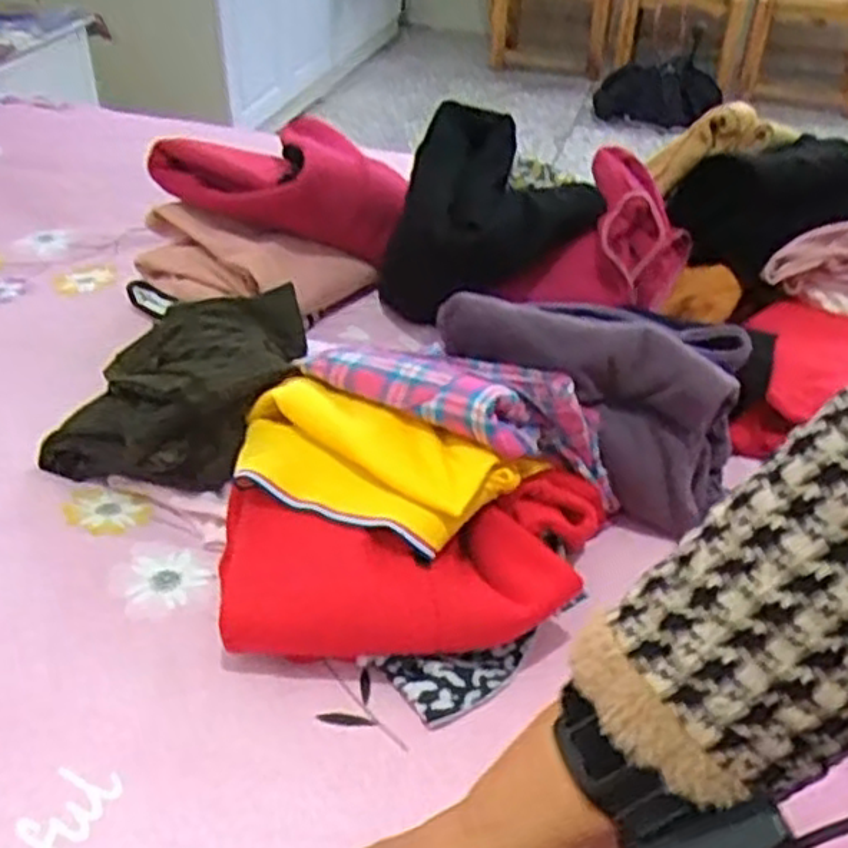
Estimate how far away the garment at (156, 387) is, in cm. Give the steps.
Edges: (40, 468), (291, 285)
Actual span ≈ 24.5 cm
Span in pixels = √((291 − 40)² + (468 − 285)²) = 311 px
Focal length ≈ 910 px
Depth = focal length × actual span / span in pixels = 910 × 24.5 / 311 = 71.7 cm
